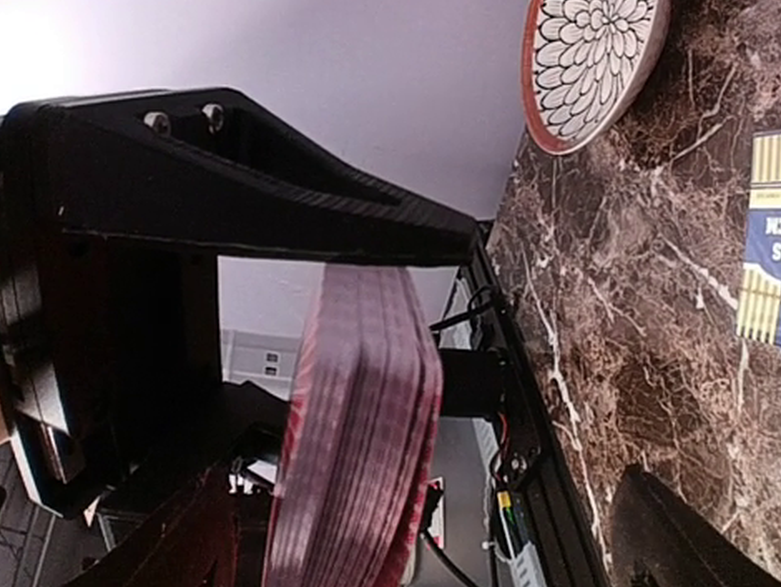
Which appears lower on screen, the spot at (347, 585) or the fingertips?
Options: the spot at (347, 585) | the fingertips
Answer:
the spot at (347, 585)
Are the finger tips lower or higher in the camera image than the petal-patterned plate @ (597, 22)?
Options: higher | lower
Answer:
lower
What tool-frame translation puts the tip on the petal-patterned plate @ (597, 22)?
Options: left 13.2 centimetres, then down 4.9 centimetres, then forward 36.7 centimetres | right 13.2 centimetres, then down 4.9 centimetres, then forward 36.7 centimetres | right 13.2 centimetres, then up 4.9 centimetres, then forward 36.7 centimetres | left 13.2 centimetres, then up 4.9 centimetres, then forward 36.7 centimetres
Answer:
right 13.2 centimetres, then up 4.9 centimetres, then forward 36.7 centimetres
